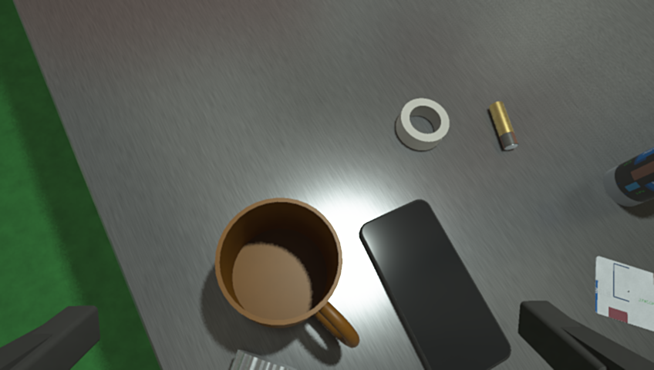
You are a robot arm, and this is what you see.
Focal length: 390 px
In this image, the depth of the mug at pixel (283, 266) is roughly 0.334 metres.
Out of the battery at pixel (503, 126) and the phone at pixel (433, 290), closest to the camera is the phone.
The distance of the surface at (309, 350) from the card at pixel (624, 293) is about 0.293 metres.
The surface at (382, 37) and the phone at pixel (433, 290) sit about 0.279 metres from each other.
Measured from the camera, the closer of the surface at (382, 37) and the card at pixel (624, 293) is the card at pixel (624, 293).
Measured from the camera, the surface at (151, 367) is 1.068 metres away.
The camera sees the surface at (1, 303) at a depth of 1.085 metres.
